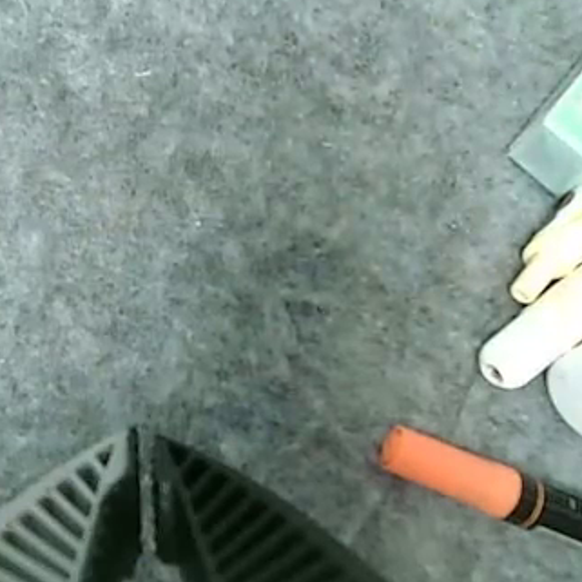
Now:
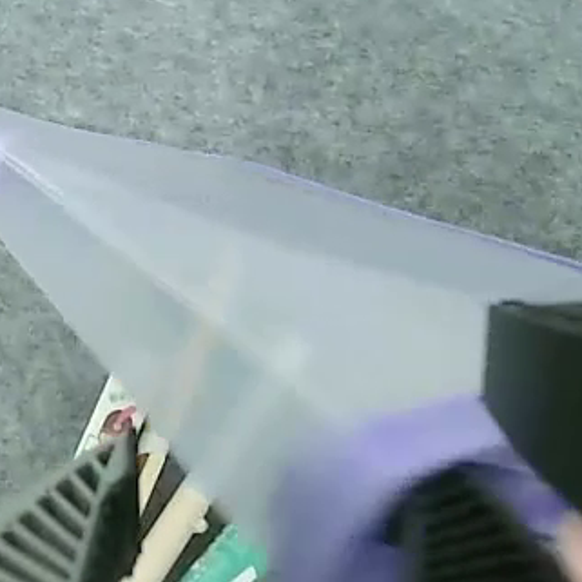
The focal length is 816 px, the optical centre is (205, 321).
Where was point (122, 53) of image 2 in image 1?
out of view
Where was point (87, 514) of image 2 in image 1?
on the gripper
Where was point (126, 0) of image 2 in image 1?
out of view
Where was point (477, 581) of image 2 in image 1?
on the gripper
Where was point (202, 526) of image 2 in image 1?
out of view
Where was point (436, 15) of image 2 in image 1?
out of view
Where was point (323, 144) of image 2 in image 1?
out of view
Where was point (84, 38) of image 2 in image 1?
out of view
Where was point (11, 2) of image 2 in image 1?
out of view
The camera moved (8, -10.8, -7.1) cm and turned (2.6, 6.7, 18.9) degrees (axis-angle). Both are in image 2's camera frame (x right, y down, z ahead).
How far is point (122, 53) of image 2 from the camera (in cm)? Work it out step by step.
In image 1: out of view, so can't triangulate
Depth ≈ 33.6 cm
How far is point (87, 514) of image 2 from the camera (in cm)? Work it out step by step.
In image 1: it moves with the camera, so can't triangulate
Depth ≈ 10.9 cm
